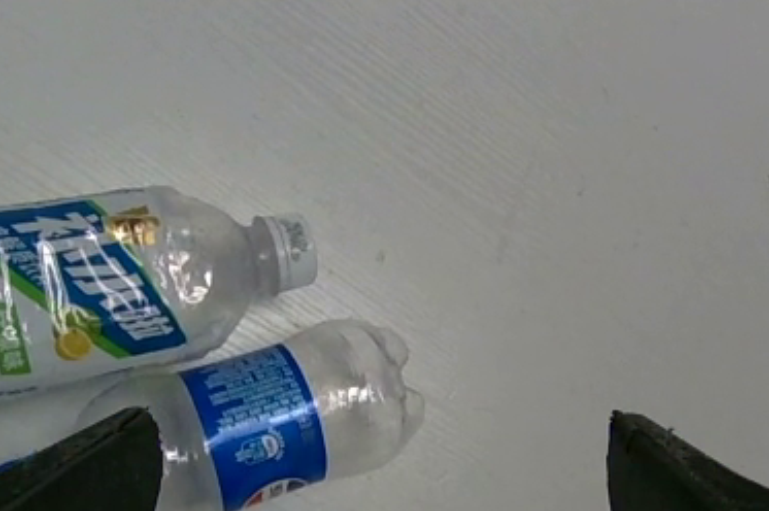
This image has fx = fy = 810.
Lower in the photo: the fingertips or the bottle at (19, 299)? the fingertips
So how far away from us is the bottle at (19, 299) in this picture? 25.3cm
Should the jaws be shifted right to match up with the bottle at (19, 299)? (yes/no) no
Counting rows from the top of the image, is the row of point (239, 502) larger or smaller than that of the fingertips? larger
